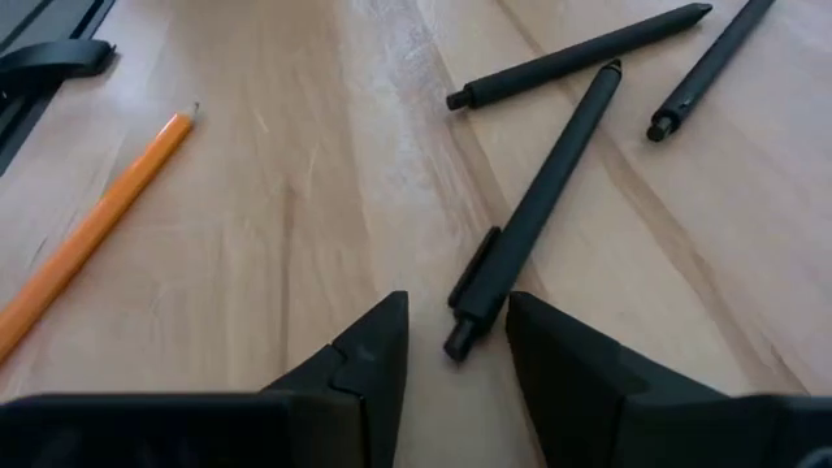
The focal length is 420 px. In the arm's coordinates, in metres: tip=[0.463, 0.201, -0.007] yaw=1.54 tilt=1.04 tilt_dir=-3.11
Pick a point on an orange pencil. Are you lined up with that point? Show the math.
Orange pencil: pixel (44, 286)
Spot straight below the gripper: (458, 307)
Gap right in the picture ≈ -0.120 m
Gap up in the picture ≈ 0.010 m
Picture right, in the arm's axes = (cos(yaw), sin(yaw)) = (cos(1.54), sin(1.54)) = (0.031, 1.000)
Picture up, in the arm's axes = (-sin(yaw), cos(yaw)) = (-1.000, 0.031)
Move = gap right × picture right + gap up × picture up = -0.120 × (0.031, 1.000) + 0.010 × (-1.000, 0.031) = (-0.014, -0.120) m
Target = tip + move = (0.463, 0.201) + (-0.014, -0.120) = (0.449, 0.081) m
Distance to move = √((-0.014)² + (-0.120)²) = 0.121 m
Lined up (within 0.02 m)? 0.121 ≥ 0.02, so no
